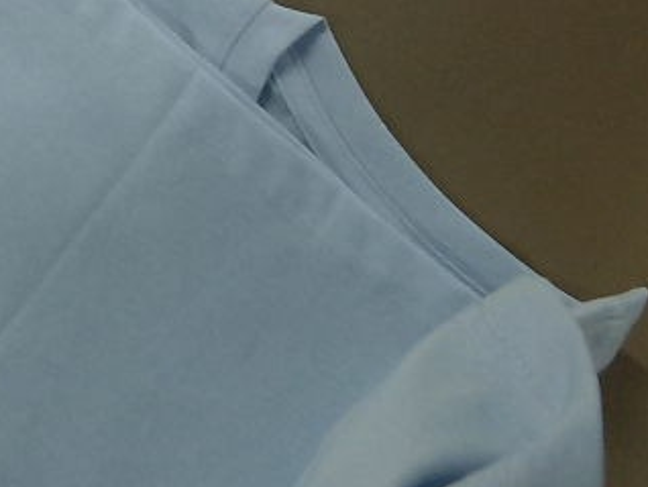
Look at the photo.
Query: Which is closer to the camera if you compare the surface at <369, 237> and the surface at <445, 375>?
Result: Should be the surface at <445, 375>.
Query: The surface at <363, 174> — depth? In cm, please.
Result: It's 31.9 centimeters away.
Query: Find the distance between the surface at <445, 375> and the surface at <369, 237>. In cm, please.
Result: Close to 14.7 centimeters.
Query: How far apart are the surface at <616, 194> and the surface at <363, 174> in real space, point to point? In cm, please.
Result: ~8.2 centimeters
